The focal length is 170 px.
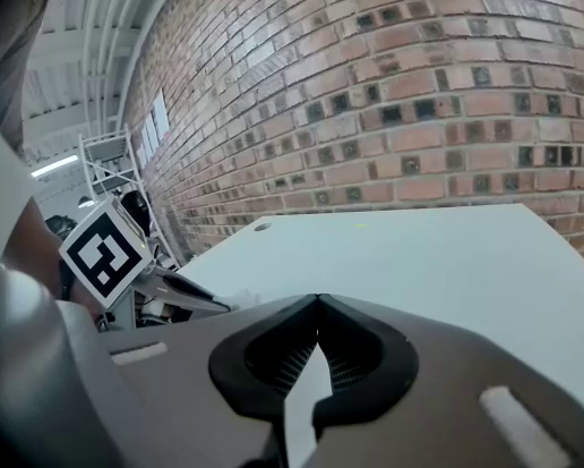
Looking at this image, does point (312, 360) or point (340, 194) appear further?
point (340, 194)

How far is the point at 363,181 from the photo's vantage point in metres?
0.393

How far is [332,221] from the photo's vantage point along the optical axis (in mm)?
428

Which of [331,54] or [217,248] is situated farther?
[217,248]

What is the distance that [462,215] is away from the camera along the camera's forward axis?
0.245 meters

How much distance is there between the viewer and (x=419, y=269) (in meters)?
0.195

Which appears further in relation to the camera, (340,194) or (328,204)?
(328,204)

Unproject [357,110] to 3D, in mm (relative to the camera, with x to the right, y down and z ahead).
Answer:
(144, -285, 314)

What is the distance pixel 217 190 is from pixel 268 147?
403 mm

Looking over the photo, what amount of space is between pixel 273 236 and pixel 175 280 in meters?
0.278

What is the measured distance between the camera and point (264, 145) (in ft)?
1.681

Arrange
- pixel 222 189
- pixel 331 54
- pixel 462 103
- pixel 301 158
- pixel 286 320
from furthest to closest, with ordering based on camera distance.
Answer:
pixel 222 189 > pixel 301 158 > pixel 331 54 > pixel 462 103 > pixel 286 320

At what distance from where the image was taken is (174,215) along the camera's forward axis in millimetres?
1378

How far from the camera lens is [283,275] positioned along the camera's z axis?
0.292 m

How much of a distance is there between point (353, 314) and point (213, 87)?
822 millimetres

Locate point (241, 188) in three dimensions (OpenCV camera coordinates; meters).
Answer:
(-0.208, -0.180, 0.677)

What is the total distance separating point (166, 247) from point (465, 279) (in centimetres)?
262.9

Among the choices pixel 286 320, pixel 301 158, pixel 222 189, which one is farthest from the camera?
pixel 222 189

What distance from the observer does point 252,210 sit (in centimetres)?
69.9

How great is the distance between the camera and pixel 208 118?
23.65 inches

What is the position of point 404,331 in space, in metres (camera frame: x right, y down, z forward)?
(0.047, 0.044, 0.060)

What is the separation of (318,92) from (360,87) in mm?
109

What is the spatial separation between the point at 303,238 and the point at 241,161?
1.362ft
